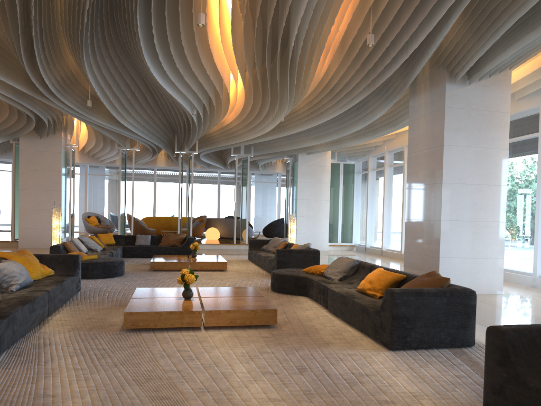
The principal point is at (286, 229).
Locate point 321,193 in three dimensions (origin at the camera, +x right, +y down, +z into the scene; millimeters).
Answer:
(1285, -1361, 17321)

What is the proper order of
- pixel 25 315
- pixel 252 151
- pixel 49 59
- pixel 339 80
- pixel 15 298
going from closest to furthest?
pixel 25 315 → pixel 15 298 → pixel 49 59 → pixel 339 80 → pixel 252 151

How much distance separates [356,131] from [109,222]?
41.5 ft

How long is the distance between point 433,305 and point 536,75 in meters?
6.22

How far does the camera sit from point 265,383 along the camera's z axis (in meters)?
3.45

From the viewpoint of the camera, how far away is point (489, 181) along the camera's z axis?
8.00 m

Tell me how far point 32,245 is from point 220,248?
607 cm

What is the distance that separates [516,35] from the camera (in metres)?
6.08

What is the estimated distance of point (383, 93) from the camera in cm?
950

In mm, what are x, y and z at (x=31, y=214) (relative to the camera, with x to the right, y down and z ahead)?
(-8215, -506, 15107)

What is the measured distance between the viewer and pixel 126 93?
9.94m

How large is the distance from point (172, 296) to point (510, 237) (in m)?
7.56

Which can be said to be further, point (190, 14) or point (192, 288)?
point (190, 14)

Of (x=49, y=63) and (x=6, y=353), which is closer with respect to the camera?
(x=6, y=353)

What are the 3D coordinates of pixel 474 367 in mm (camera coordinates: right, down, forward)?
(1587, 1161, 3956)

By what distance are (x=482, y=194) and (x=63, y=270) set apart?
679 centimetres

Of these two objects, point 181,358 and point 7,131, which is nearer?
point 181,358

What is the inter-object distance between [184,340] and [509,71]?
7013 millimetres

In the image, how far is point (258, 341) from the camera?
4586 millimetres

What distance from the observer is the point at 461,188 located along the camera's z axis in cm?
788

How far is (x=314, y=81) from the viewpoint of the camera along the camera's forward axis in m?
9.53

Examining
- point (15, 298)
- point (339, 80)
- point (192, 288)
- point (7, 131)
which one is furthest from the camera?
point (7, 131)

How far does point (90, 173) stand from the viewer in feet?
74.3
